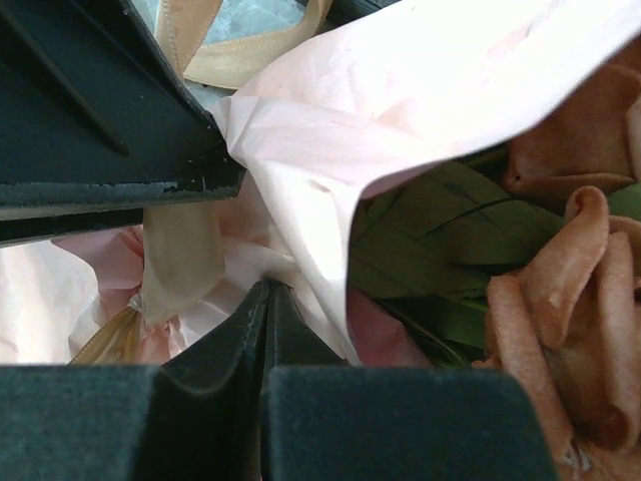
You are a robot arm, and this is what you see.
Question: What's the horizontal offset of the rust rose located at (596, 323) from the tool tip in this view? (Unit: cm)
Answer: right: 6.7 cm

